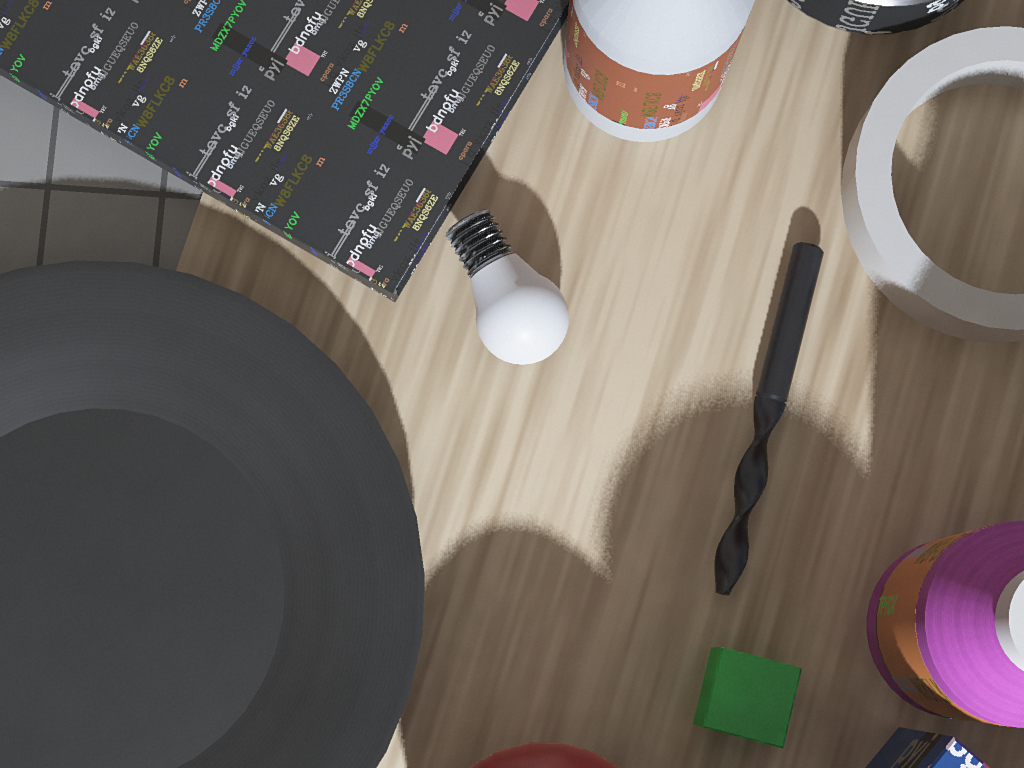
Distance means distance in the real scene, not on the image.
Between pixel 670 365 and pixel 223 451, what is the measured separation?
0.15 meters

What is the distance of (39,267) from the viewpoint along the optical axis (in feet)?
1.85

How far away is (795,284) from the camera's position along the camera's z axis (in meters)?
0.58

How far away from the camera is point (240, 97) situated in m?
0.58

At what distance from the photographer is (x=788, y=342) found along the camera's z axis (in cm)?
57.4

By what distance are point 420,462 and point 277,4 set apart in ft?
0.51

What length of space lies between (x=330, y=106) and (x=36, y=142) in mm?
100

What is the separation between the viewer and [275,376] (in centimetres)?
56.6

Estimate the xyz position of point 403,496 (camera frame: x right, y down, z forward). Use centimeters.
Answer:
(-3.3, 3.5, 55.5)

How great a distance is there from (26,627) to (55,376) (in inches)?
3.13

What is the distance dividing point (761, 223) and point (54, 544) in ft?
0.82

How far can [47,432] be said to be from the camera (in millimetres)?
574

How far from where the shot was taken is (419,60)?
1.907 ft

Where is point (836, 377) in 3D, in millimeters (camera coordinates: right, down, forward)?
(105, -2, 583)

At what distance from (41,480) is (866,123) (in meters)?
0.28

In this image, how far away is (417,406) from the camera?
58.0 cm

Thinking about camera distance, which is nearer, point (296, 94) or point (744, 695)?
point (744, 695)

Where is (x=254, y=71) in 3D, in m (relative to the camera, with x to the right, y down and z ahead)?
(-0.083, -0.101, 0.580)

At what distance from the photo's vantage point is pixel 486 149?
592 mm

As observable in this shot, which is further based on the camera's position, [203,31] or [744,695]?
[203,31]
